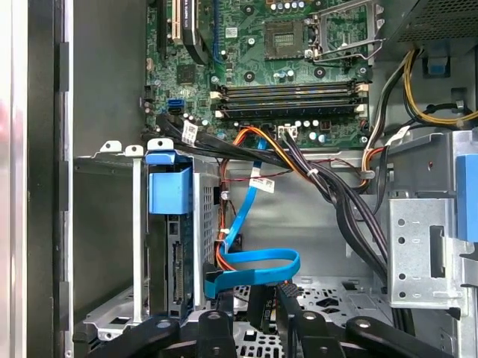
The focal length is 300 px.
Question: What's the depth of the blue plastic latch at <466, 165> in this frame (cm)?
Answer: About 15.3 cm.

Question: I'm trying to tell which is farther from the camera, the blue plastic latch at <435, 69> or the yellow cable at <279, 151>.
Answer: The blue plastic latch.

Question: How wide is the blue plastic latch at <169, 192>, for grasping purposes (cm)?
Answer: About 2.6 cm.

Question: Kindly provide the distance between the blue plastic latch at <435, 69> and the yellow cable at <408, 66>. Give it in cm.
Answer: About 4.7 cm.

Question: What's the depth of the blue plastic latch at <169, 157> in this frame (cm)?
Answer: About 18.5 cm.

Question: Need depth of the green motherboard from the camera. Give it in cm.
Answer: About 32.3 cm.

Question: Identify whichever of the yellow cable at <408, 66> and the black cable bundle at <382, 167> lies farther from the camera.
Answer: The yellow cable.

